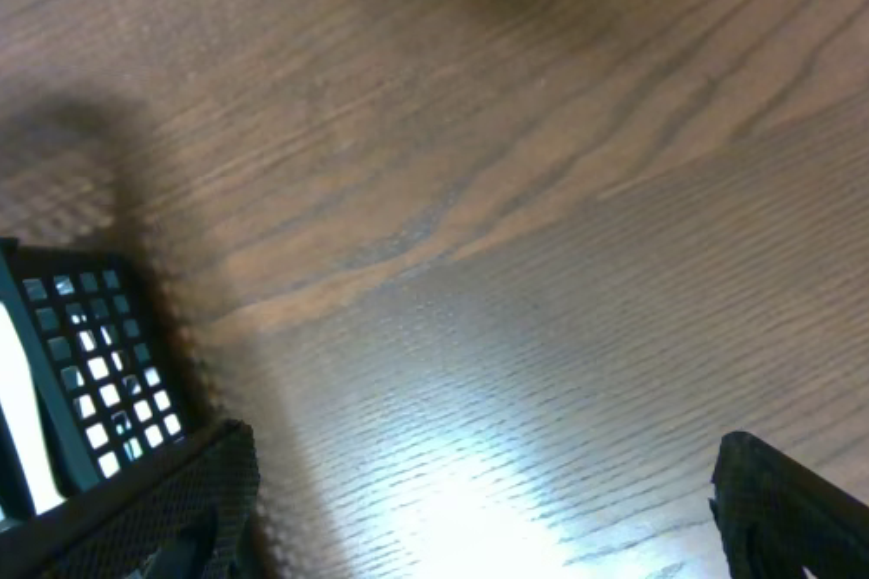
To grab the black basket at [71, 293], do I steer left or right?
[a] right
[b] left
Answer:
[b] left
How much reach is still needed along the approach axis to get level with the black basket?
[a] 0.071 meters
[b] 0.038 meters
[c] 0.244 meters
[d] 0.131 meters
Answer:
[d] 0.131 meters
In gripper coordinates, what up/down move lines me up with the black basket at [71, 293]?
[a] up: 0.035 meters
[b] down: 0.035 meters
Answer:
[b] down: 0.035 meters
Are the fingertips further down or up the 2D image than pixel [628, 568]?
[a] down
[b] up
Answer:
[b] up
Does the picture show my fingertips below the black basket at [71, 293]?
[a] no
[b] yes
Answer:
[b] yes
